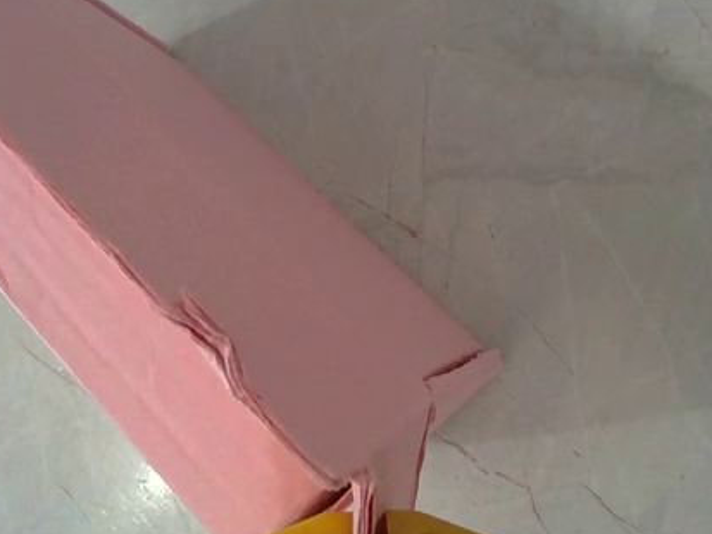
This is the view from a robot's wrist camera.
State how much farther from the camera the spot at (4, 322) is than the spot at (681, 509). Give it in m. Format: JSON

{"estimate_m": 0.060}

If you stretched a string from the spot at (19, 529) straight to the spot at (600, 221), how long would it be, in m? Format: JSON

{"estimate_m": 0.221}

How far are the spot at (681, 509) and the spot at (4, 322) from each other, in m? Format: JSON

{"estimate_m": 0.230}

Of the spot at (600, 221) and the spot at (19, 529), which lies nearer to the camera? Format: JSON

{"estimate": "spot at (600, 221)"}

